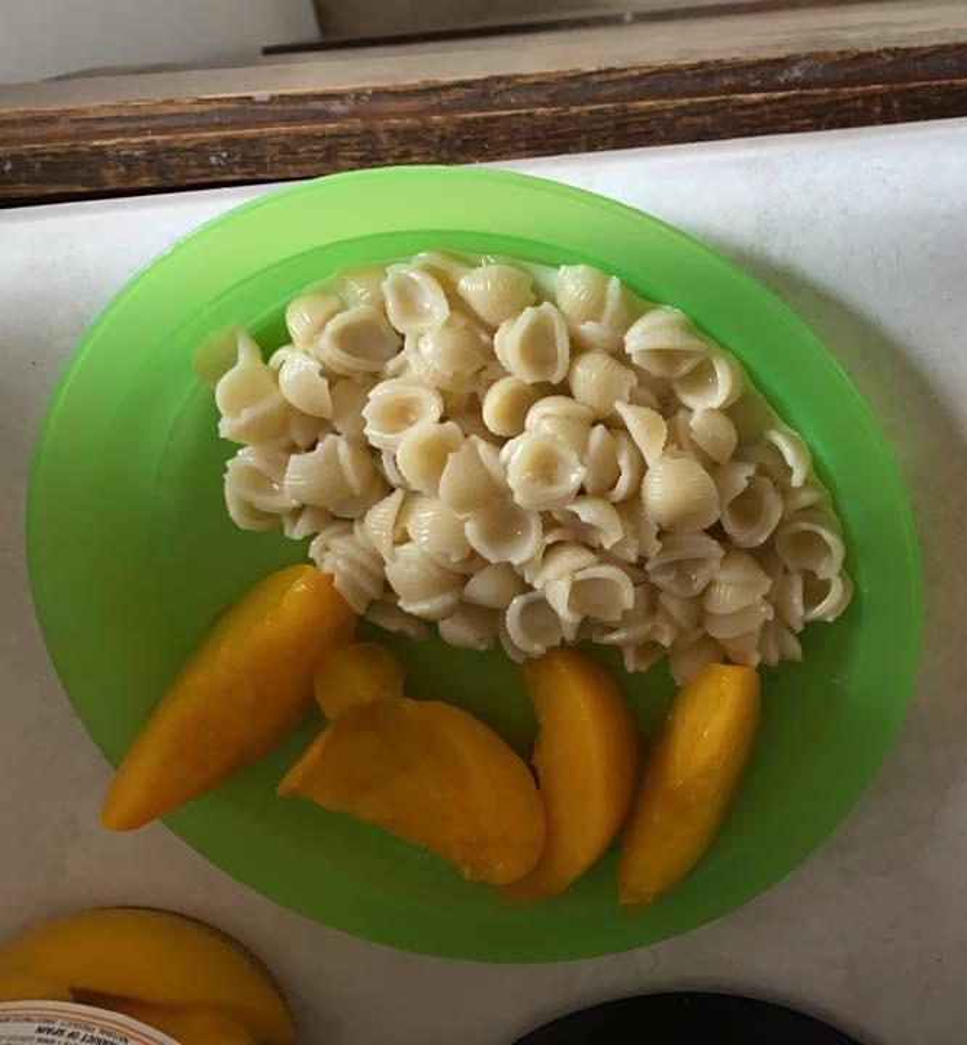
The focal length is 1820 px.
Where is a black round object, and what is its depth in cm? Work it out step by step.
Position in the image: (687, 1023)
Edge pixels: (516, 1044), (853, 1038)
Apparent size = √((853 − 516)² + (1044 − 1038)²) = 337 px
True size ≈ 8.2 cm
Distance = focal length × true size / apparent size = 1820 × 8.2 / 337 = 44.3 cm
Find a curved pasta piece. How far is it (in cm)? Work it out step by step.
Position in the image: (250, 398)
Edge pixels: (240, 330), (257, 441)
Apparent size = √((257 − 240)² + (441 − 330)²) = 112 px
True size ≈ 2.5 cm
Distance = focal length × true size / apparent size = 1820 × 2.5 / 112 = 40.6 cm
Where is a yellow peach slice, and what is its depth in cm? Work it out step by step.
Position in the image: (233, 694)
Edge pixels: (113, 828), (331, 581)
Apparent size = √((331 − 113)² + (828 − 581)²) = 329 px
True size ≈ 7.5 cm
Distance = focal length × true size / apparent size = 1820 × 7.5 / 329 = 41.5 cm
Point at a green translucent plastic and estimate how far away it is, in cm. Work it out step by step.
Position in the image: (188, 559)
Edge pixels: (50, 414), (892, 733)
Apparent size = √((892 − 50)² + (733 − 414)²) = 900 px
True size ≈ 21.1 cm
Distance = focal length × true size / apparent size = 1820 × 21.1 / 900 = 42.7 cm
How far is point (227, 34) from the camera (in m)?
0.576
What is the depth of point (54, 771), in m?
0.445
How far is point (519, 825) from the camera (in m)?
0.415
